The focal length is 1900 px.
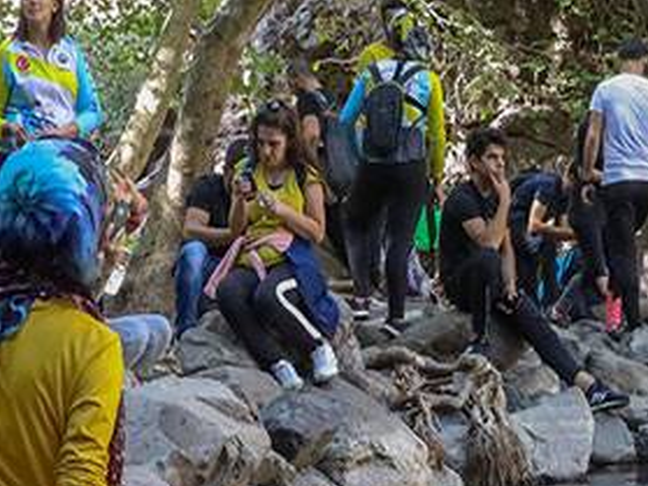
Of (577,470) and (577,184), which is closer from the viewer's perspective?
(577,470)

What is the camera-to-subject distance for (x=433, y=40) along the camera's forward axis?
57.3 ft

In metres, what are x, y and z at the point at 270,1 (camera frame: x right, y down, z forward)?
(-0.31, -1.40, 11.10)

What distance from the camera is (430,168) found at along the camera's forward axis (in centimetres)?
1159

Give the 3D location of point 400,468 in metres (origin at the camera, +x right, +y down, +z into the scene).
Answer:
(0.37, 1.10, 9.28)

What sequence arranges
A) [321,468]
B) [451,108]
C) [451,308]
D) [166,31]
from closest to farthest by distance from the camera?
1. [321,468]
2. [451,308]
3. [166,31]
4. [451,108]

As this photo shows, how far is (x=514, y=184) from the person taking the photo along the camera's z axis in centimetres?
1338

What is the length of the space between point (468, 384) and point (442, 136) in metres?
1.88

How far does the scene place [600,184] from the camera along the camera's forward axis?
469 inches

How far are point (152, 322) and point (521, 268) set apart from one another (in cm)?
815

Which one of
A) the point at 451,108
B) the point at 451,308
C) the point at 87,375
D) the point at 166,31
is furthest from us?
the point at 451,108

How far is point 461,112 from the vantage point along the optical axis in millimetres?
20230

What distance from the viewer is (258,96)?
1773cm

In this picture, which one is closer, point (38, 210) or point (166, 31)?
point (38, 210)

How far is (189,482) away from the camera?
7.27m

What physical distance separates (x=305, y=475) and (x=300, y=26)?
50.3 feet

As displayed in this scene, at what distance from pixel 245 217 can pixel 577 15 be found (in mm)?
13710

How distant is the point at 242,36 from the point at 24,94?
9.15ft

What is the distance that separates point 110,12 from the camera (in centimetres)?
2017

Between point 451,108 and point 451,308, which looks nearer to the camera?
point 451,308

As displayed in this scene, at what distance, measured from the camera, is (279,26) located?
2410cm

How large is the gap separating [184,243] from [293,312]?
1562 millimetres

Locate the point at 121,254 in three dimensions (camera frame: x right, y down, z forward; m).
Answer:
(-1.80, 0.10, 17.47)
